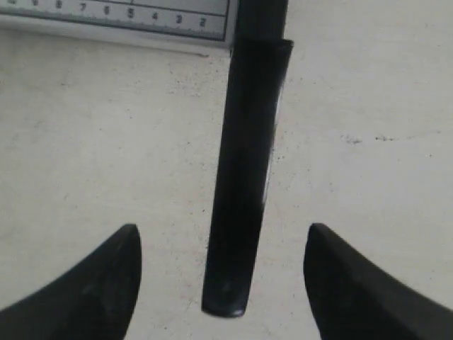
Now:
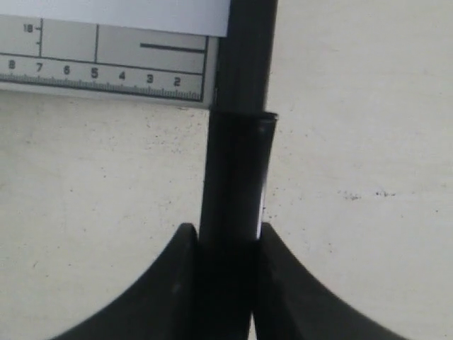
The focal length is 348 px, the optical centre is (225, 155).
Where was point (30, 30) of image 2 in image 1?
out of view
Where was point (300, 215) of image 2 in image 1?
[306, 157]
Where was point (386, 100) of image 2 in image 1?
[388, 52]
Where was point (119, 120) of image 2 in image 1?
[144, 65]
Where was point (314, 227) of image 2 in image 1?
[318, 168]
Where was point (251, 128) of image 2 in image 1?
[271, 52]
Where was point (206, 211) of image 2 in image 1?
[229, 127]
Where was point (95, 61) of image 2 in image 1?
[131, 3]
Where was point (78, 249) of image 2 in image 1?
[106, 183]
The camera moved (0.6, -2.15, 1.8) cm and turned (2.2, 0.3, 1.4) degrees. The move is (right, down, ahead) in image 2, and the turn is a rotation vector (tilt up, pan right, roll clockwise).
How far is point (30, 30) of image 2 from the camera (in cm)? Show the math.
Match in image 1: out of view, so can't triangulate
Depth ≈ 12.1 cm
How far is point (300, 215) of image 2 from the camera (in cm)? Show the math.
Match in image 1: (306, 157)
Lens distortion: small
Without the rotation = (306, 157) rotated by (-2.2, -0.3, -1.4) degrees = (304, 168)
Shift in y = 168 - 215 = -47 px
Pixels from centre = 168 - 155 = 13 px
Depth = (focal length × move down - pixels from centre × move ahead) / shift = (348 × (-2.15) - 13 × 1.8) / (-47) = (-748.2 - 23.4) / (-47) = -771.6 / (-47) = 16.4 cm
